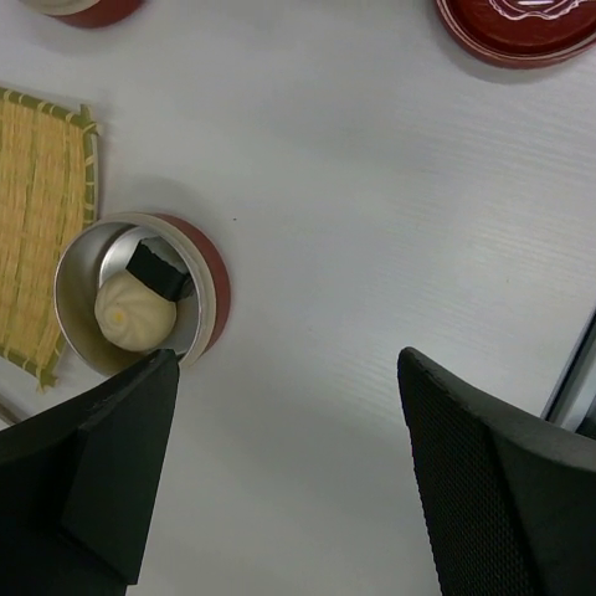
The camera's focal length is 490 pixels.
(1) Between the red lid at pixel <518, 34> and the whitish food ball, which lies closer to the gripper fingers? Use a full sentence.
Solution: Of the red lid at pixel <518, 34> and the whitish food ball, the one closer to the gripper's fingertips is the whitish food ball.
